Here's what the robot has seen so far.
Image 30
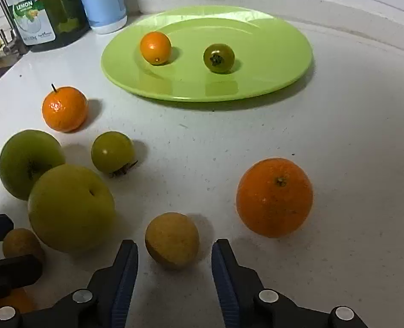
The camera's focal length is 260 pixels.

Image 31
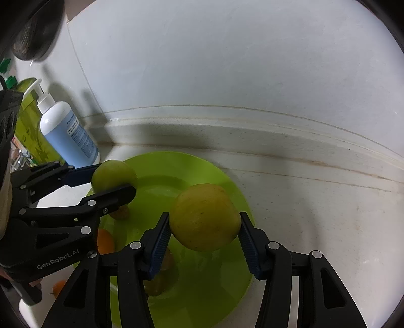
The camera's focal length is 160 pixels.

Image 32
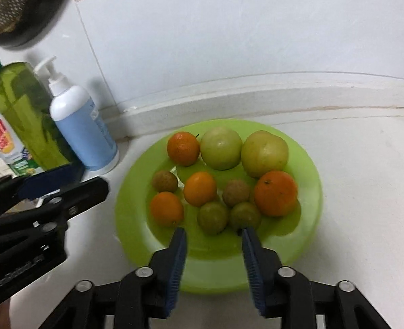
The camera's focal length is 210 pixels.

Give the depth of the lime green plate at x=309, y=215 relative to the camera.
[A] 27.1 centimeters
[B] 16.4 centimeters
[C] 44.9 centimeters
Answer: B
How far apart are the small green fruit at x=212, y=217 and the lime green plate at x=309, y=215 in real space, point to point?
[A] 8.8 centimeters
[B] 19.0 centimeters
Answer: A
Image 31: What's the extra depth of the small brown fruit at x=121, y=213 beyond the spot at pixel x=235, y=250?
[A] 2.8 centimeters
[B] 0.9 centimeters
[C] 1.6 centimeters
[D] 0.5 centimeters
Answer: A
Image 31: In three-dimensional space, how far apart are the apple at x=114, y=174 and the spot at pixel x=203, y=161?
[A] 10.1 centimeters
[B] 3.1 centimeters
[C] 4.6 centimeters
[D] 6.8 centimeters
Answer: A
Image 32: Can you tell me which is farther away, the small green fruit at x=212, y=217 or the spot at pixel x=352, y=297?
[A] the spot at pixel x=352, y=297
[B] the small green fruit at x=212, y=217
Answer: B
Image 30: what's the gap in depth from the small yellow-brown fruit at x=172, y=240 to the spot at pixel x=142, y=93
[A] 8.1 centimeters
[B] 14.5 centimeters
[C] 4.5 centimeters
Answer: A
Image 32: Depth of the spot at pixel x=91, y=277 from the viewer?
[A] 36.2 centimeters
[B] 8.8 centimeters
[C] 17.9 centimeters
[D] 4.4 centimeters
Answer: C
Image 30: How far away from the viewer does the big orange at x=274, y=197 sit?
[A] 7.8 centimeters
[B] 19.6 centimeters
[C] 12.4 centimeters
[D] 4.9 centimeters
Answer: C
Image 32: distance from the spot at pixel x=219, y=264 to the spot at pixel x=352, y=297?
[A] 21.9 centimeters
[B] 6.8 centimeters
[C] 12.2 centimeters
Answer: C
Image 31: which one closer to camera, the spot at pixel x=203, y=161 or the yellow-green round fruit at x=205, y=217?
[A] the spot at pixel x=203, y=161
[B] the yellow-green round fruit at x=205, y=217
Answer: B
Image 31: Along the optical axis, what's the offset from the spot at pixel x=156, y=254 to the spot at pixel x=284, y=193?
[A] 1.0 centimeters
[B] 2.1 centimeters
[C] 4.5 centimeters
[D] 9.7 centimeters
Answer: D
